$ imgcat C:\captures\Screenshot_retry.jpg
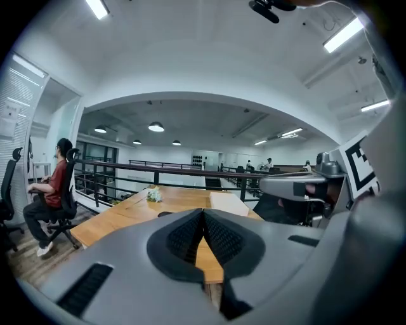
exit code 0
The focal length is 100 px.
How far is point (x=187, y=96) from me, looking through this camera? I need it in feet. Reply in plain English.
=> Looking through the camera, point (x=187, y=96) is about 4.3 ft away.
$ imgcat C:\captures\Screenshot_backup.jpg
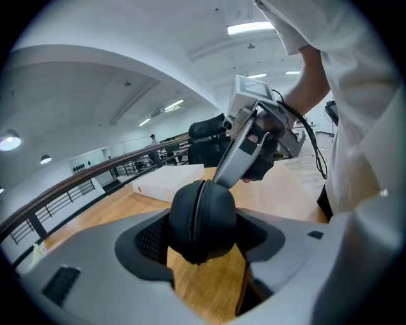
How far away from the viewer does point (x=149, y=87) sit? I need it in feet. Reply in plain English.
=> Point (x=149, y=87) has a depth from the camera of 8.7 ft.
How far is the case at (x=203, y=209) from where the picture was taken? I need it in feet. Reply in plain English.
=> Relative to the camera, the case at (x=203, y=209) sits at a depth of 0.3 ft.
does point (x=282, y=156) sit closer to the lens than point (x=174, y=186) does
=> yes
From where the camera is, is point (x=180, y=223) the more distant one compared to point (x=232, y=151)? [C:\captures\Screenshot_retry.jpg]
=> no
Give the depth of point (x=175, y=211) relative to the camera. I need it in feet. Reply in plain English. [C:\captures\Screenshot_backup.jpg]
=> The camera sees point (x=175, y=211) at a depth of 0.3 ft.
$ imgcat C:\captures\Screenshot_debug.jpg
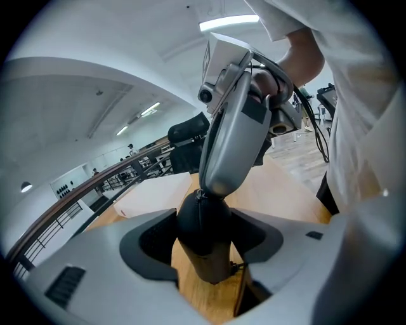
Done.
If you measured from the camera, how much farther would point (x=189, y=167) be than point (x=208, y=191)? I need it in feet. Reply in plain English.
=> Seen from the camera, point (x=189, y=167) lies further off than point (x=208, y=191) by about 2.2 ft.
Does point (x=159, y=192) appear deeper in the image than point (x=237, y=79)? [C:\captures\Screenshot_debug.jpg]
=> yes
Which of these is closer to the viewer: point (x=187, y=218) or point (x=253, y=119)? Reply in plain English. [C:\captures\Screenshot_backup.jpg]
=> Of the two, point (x=187, y=218) and point (x=253, y=119), the one nearest the camera is point (x=187, y=218).
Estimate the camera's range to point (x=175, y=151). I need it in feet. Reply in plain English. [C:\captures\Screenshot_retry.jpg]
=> From where the picture was taken, point (x=175, y=151) is about 19.7 ft away.
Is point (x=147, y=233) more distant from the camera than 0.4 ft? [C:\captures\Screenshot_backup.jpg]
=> no
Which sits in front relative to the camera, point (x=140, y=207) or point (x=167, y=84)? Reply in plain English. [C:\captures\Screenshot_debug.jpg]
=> Of point (x=140, y=207) and point (x=167, y=84), the lower depth value goes to point (x=140, y=207).
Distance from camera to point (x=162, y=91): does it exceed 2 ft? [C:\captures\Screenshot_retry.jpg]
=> yes
